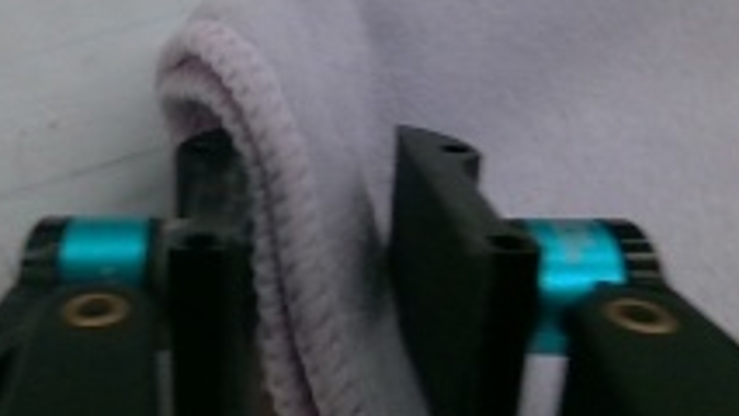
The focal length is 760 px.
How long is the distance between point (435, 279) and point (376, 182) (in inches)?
1.27

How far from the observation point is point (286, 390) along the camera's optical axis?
3.44 inches

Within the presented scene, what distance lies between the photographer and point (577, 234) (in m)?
0.086

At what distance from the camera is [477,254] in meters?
0.077

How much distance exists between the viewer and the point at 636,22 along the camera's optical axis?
0.170 metres

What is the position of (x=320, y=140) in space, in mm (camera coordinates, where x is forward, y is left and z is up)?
(98, 7, 9)

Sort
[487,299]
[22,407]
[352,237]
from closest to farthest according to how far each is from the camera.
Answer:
[22,407]
[487,299]
[352,237]

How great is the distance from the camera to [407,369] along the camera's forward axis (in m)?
0.095

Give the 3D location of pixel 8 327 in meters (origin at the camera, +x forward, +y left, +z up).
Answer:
(0.067, 0.034, -0.011)

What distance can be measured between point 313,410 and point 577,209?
0.062m

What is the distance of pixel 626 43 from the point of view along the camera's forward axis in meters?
0.166

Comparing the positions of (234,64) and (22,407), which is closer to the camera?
(22,407)

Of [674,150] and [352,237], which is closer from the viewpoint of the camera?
[352,237]

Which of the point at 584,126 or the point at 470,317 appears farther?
the point at 584,126

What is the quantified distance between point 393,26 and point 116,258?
0.084 meters

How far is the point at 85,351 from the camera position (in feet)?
0.199

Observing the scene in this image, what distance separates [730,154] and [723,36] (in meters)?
0.037

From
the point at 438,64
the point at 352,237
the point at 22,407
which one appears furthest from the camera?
the point at 438,64

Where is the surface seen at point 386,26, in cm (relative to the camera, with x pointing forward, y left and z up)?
(14.2, -0.3, 3.4)

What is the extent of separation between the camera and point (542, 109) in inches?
5.73

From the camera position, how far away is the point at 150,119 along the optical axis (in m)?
0.120

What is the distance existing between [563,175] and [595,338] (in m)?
0.068
